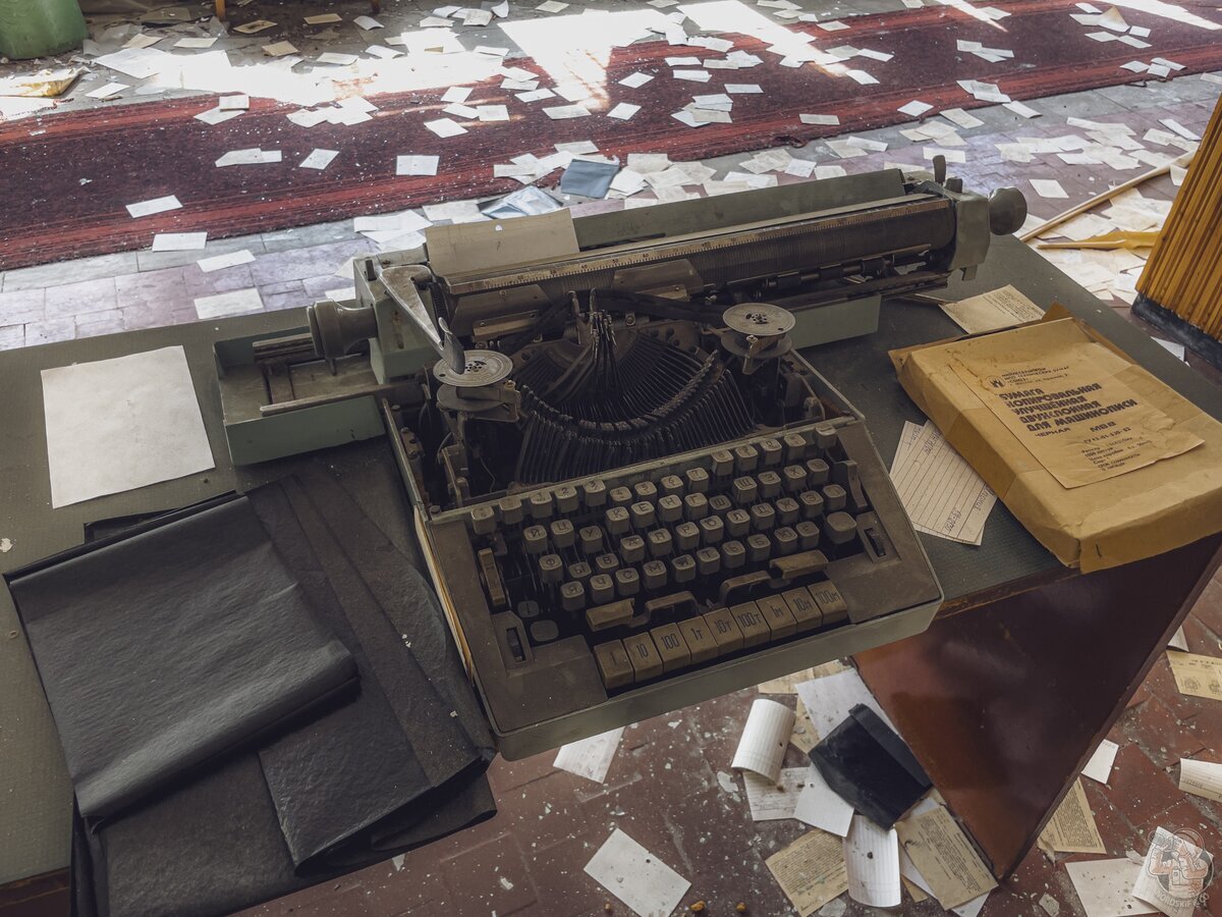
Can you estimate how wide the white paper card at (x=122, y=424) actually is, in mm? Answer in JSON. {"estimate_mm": 133}
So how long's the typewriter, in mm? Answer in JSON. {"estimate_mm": 641}
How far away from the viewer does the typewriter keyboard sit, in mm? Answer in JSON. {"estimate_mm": 942}
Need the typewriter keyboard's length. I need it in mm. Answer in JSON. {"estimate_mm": 292}
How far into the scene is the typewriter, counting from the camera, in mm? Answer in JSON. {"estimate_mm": 1018}
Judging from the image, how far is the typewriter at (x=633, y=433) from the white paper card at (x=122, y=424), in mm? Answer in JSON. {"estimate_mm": 430}
